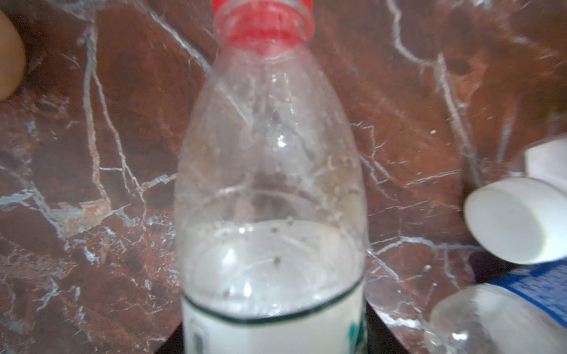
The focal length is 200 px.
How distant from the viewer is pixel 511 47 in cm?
12.0

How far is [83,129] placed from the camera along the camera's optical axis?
0.111 m

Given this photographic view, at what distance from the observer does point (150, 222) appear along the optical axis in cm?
11.9

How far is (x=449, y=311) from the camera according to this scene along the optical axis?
115 millimetres

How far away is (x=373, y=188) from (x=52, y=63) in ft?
0.633

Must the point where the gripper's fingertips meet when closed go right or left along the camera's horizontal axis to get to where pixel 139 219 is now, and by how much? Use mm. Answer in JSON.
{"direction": "left", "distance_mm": 85}

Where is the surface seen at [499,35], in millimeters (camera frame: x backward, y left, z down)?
(-119, -130, -79)

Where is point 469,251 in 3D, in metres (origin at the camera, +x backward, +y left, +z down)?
(-0.133, -0.126, 0.047)

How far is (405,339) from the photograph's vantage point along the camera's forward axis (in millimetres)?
138

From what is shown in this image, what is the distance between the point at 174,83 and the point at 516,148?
0.701 ft

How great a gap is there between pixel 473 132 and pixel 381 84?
0.066 metres

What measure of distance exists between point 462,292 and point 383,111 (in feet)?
0.373

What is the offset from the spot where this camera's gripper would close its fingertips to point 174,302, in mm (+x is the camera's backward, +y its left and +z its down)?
(-32, 68, 24)

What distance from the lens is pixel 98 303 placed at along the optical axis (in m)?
0.123

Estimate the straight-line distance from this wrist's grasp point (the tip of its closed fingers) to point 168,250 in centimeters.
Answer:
7.5

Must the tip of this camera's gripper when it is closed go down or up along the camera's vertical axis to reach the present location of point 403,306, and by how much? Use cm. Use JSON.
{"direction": "down", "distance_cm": 3.2}

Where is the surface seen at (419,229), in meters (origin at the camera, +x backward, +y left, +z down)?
(-0.130, -0.089, 0.033)

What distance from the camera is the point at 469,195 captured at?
0.129 m

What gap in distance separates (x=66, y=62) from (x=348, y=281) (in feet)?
0.648

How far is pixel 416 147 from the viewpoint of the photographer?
12.3cm

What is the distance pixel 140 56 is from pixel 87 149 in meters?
0.058

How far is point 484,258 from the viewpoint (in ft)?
0.441
